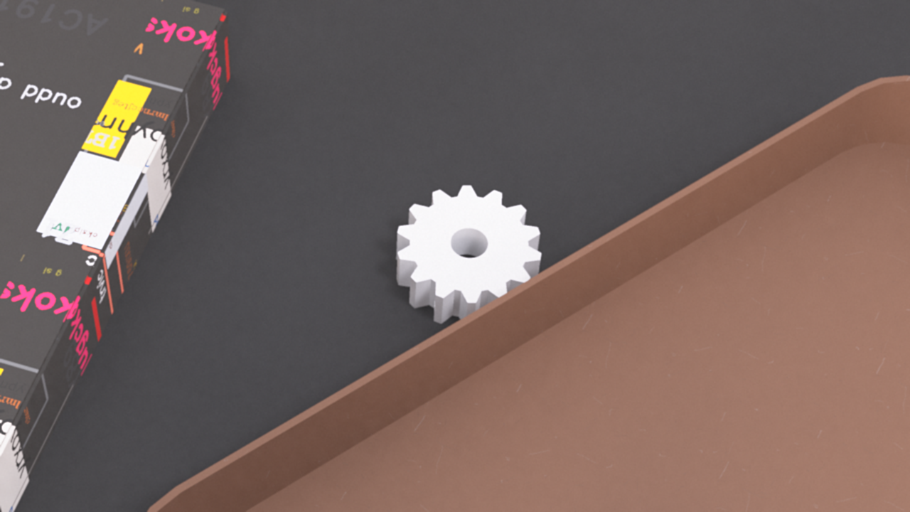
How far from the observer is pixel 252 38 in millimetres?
610

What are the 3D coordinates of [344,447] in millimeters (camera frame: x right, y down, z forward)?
(-29, 51, 518)

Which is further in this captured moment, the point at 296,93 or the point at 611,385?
the point at 296,93

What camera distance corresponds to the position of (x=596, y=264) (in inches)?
21.14

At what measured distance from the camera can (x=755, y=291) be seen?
1.832ft

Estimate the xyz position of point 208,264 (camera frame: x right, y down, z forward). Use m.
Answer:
(-0.070, 0.003, 0.558)

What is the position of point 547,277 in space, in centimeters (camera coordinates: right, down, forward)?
(2.5, 0.6, 52.3)

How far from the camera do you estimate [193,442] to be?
0.52 meters

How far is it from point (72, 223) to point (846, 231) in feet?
0.73

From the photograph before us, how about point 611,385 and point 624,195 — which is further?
point 624,195

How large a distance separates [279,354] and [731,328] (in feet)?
0.42

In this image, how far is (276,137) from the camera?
0.59m

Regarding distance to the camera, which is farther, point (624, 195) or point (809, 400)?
point (624, 195)

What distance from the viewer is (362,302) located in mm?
553

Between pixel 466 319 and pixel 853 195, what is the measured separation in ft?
0.45

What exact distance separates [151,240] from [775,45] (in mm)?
207

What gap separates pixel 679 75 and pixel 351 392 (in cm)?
17.3

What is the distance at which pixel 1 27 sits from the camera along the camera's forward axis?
1.867ft

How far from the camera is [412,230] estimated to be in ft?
1.81

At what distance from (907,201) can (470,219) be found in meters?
0.13

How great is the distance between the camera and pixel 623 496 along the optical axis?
517mm
